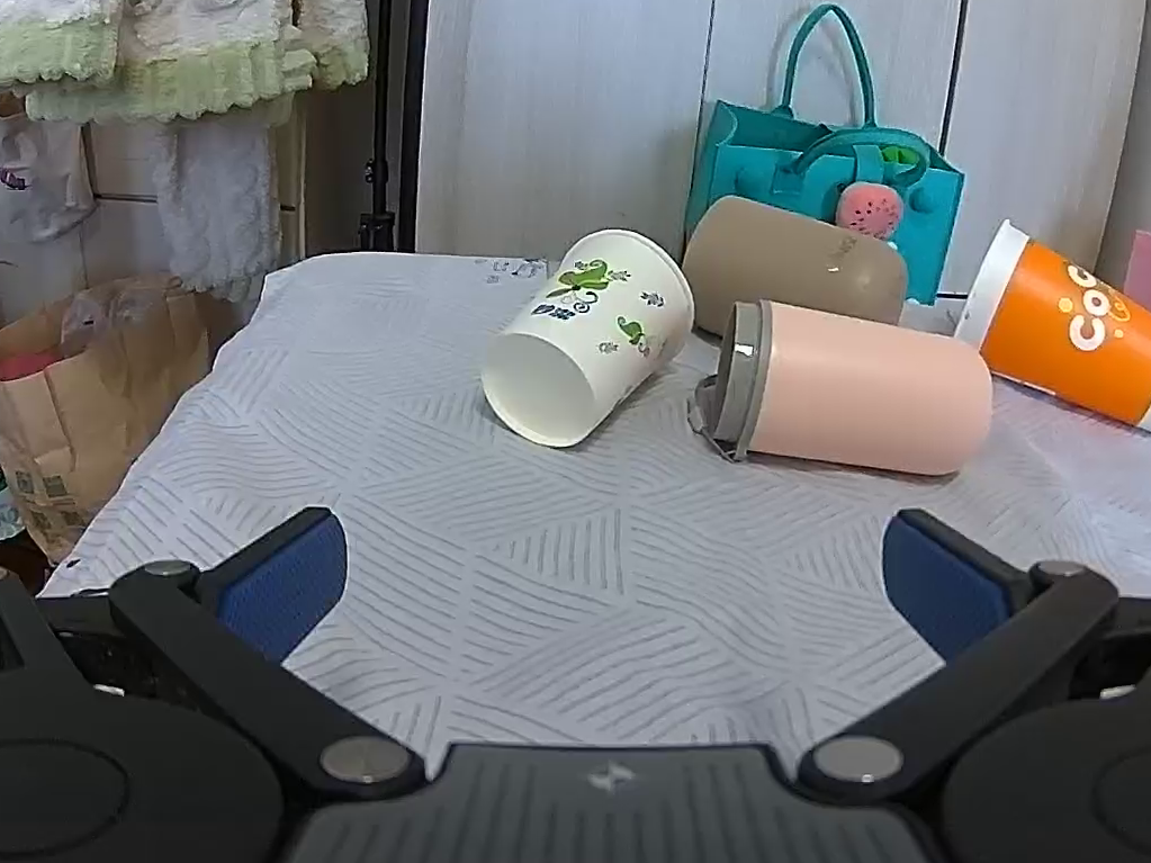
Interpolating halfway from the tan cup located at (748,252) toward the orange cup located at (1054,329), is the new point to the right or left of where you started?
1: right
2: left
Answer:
1
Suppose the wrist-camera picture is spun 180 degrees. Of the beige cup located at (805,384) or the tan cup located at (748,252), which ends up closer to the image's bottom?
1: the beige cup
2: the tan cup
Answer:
2
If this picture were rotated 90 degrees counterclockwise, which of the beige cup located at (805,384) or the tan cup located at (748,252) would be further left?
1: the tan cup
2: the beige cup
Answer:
1
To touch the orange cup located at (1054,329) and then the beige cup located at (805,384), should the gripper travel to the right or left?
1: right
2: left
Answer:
2
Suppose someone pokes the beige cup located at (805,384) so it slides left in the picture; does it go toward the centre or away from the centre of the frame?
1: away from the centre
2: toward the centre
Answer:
2
